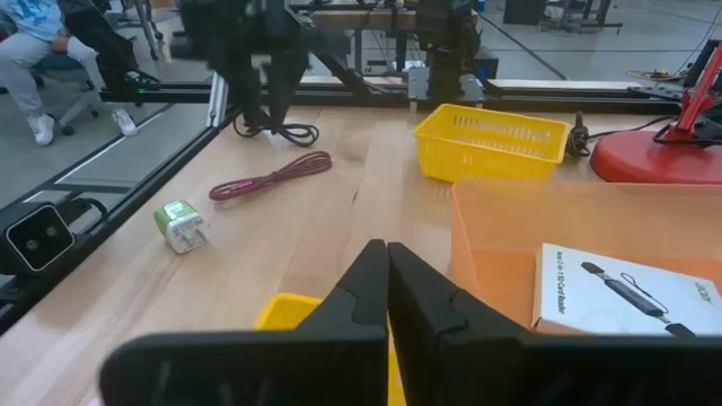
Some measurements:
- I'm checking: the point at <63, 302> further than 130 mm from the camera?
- Yes
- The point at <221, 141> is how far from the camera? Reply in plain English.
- I'd estimate 531 mm.
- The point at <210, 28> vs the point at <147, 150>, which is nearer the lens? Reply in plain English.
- The point at <210, 28> is nearer.
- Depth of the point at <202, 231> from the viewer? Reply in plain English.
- Looks like 331 mm.
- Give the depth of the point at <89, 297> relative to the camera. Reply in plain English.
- It's about 283 mm away.
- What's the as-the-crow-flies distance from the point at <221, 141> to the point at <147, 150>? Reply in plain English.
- That's roughly 2269 mm.
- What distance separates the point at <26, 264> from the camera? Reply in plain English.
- I'd estimate 284 mm.
